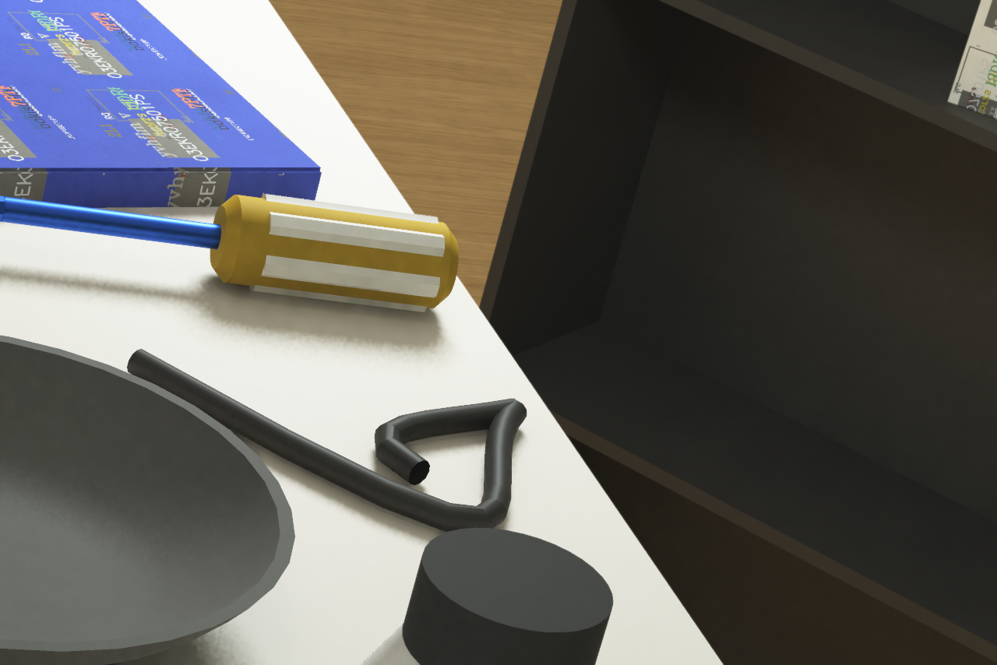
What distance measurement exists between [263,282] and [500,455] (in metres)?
0.089

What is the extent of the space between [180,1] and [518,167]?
3.378ft

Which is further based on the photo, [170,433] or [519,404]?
[519,404]

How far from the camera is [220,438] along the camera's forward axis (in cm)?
63.5

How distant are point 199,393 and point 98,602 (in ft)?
0.321

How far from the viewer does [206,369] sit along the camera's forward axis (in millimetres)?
712

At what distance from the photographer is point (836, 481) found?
1994 millimetres

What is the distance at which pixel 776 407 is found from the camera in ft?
6.792

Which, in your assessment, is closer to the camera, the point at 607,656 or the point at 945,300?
the point at 607,656

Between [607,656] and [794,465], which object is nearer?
[607,656]

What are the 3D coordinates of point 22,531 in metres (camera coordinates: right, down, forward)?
(-0.094, 0.039, 0.617)

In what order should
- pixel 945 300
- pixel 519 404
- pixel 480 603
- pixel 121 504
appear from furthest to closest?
1. pixel 945 300
2. pixel 519 404
3. pixel 121 504
4. pixel 480 603

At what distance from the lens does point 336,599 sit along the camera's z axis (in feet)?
2.074

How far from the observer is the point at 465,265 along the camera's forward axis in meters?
2.943

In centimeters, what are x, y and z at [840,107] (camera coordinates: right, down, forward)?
(21.9, -14.5, 199.5)

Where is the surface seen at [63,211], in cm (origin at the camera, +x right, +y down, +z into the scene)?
(-10.3, -2.9, 73.8)

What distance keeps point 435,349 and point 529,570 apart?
0.281m

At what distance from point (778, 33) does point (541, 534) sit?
3.913ft

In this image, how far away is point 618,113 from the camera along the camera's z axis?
2.020m

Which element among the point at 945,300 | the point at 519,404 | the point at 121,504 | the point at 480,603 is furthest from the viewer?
the point at 945,300

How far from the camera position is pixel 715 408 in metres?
2.050

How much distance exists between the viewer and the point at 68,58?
837mm

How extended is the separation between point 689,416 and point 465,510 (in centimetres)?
136.7
